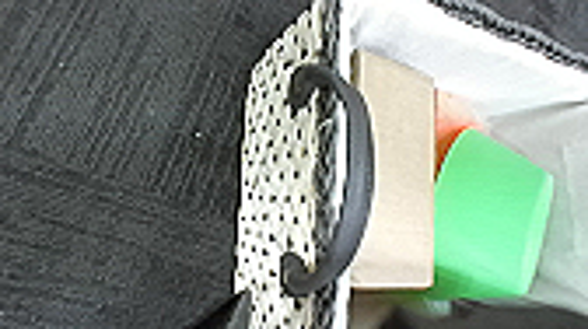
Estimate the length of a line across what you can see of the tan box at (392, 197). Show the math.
Actual size ~ 16.6 cm
Edges: (392, 64), (392, 285)
Size in pixels = 285 - 64 = 221 px
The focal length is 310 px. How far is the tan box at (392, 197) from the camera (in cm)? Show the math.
Depth = focal length * actual size / size in pixels = 310 * 16.6 / 221 = 23.3 cm
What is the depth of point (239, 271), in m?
0.316
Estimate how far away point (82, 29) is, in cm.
29.3
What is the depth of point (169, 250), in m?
0.308
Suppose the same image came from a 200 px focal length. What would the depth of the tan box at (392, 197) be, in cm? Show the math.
Depth = focal length * actual size / size in pixels = 200 * 16.6 / 221 = 15.0 cm
